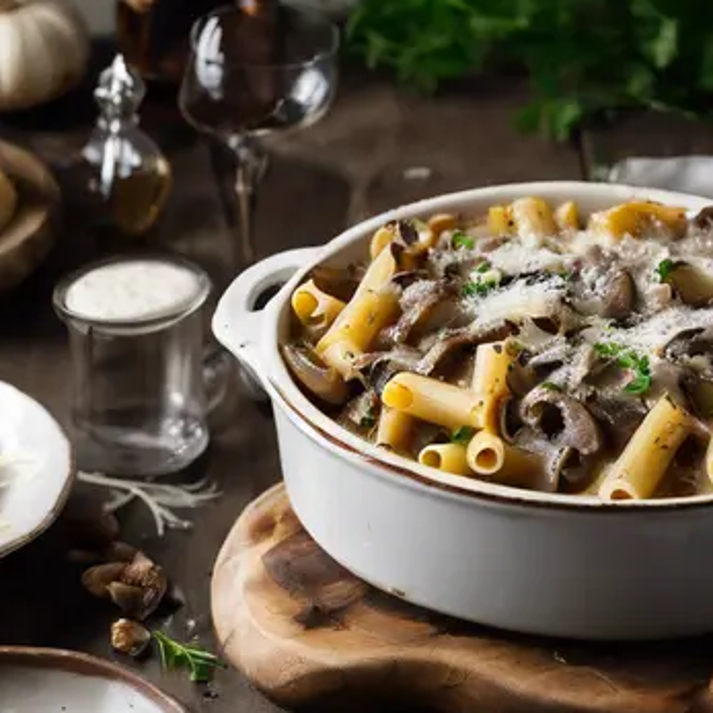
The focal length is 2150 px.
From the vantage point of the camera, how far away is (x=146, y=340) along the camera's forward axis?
2.37 meters

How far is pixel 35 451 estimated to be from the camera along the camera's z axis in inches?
89.3

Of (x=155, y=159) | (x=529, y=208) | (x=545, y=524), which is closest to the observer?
(x=545, y=524)

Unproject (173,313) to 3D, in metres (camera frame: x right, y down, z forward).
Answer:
(-0.20, -0.05, 2.34)

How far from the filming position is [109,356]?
7.80 feet

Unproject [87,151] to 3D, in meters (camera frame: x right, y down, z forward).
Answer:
(-0.36, -0.27, 2.89)

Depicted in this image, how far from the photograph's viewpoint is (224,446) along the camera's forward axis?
2440 millimetres

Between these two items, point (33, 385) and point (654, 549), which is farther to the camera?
point (33, 385)

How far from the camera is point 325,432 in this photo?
76.8 inches

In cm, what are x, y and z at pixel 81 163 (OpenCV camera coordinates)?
(-39, -27, 306)

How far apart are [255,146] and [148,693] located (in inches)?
44.6

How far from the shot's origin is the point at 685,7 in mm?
3214

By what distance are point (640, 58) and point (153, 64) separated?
732 mm

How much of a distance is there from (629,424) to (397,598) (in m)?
0.29

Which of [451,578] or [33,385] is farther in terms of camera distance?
[33,385]

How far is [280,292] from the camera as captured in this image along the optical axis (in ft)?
7.13

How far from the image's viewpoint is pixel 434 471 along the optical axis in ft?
6.14

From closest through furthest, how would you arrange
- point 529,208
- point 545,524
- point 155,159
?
point 545,524, point 529,208, point 155,159

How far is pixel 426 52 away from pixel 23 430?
120cm

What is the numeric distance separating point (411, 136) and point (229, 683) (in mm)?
1297

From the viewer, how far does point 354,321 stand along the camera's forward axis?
6.90 feet

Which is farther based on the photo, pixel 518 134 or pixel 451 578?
pixel 518 134

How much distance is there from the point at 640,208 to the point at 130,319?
1.84 ft
